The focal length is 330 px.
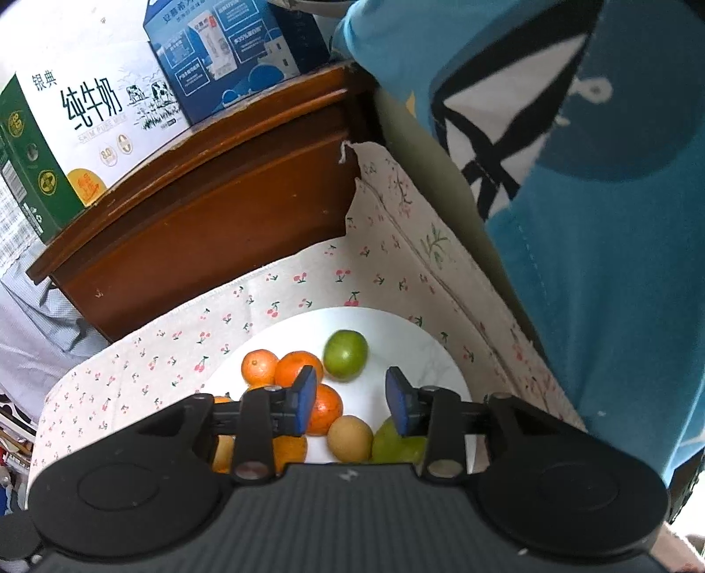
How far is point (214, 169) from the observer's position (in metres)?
0.28

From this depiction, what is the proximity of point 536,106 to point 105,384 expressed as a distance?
0.46m

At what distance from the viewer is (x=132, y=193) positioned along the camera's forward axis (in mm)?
260

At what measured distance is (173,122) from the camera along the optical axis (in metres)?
0.44

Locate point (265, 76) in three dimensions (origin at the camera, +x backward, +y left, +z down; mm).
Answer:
(-386, 120, -322)

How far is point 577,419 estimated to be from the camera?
8.5 cm

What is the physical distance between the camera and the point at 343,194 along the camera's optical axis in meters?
0.32

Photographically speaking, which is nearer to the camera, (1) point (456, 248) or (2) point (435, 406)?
(2) point (435, 406)

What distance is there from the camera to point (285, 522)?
0.141ft

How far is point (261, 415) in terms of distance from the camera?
7.9 centimetres

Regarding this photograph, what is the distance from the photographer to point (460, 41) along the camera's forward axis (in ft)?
0.26

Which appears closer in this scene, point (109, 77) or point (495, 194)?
point (495, 194)

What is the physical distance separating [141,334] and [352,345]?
30.1cm

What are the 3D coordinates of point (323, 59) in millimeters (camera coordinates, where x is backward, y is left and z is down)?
(-393, 37, -354)

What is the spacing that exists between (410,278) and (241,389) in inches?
6.15

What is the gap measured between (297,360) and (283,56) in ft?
1.33

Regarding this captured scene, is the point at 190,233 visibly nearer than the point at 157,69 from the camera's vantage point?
Yes

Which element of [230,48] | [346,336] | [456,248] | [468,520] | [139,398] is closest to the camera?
[468,520]

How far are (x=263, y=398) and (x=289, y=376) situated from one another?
0.397ft

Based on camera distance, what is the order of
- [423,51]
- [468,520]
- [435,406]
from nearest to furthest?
[468,520] → [435,406] → [423,51]

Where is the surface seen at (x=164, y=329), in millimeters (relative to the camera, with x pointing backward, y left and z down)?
(-342, 216, 37)

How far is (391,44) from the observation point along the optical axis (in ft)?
0.44

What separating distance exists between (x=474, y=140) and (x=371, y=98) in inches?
8.17
